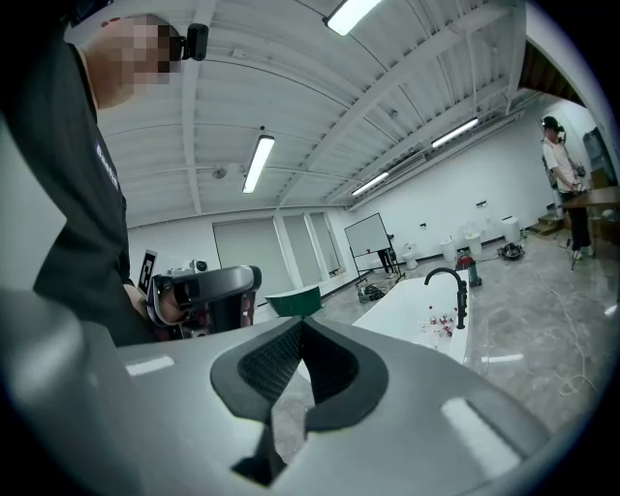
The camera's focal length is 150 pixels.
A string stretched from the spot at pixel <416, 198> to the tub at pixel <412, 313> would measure 3.98 m.
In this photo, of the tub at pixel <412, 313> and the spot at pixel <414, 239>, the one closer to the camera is the tub at pixel <412, 313>.
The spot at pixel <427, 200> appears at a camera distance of 3.52 m.
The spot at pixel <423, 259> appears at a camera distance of 3.88 m.
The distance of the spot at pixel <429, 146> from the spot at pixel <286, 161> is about 3.51 m.
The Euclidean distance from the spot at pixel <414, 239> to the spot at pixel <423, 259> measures 0.69 m.
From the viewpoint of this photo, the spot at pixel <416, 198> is 3.78 m away.
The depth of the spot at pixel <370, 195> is 4.66 m.
